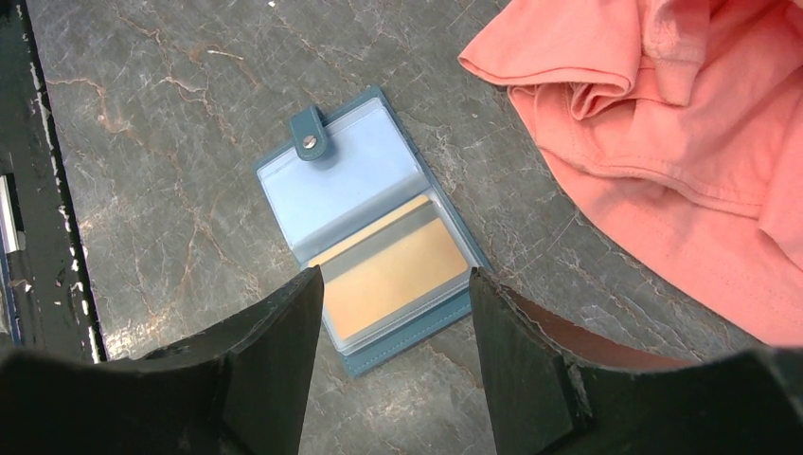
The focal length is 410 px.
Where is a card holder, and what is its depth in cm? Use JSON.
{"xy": [372, 225], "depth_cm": 25.1}
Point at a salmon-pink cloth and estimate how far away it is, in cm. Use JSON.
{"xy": [653, 82], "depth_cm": 20.5}
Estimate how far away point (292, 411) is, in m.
0.107
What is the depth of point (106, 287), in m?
0.294
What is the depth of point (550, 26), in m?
0.253
